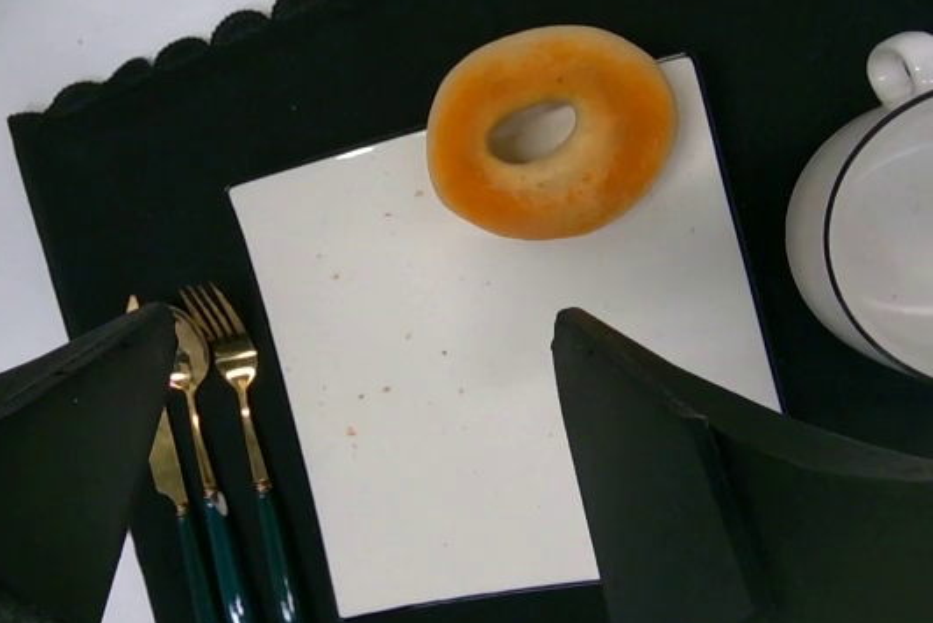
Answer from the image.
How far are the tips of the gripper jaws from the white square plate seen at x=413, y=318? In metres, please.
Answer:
The white square plate is 0.173 metres away.
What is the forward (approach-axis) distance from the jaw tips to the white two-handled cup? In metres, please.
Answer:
That'd be 0.094 metres.
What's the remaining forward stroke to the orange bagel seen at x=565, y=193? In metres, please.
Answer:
Close to 0.100 metres.
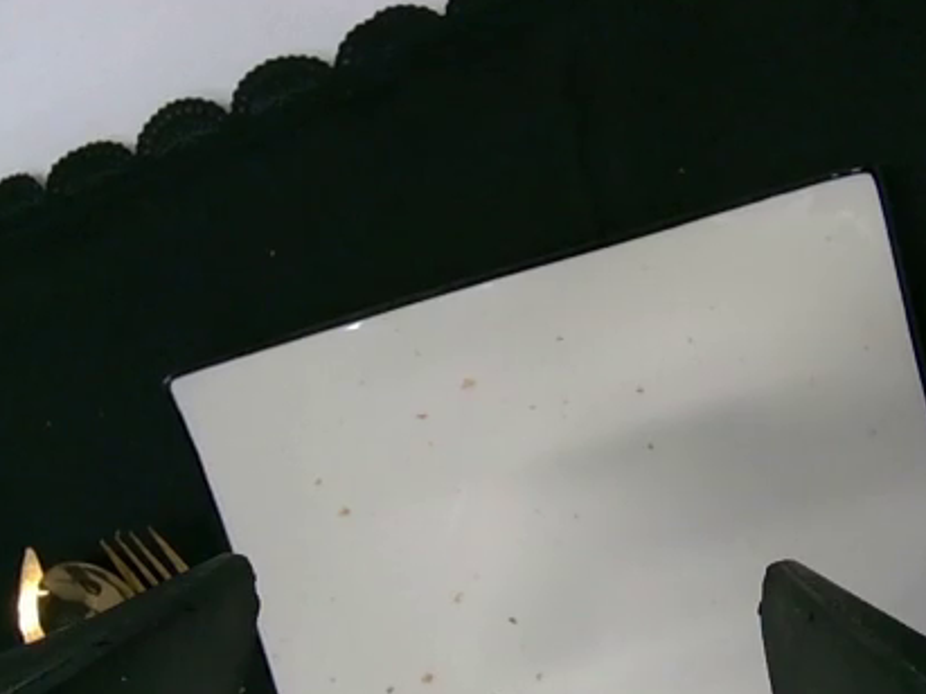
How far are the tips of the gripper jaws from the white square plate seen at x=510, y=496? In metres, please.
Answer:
The white square plate is 0.120 metres away.
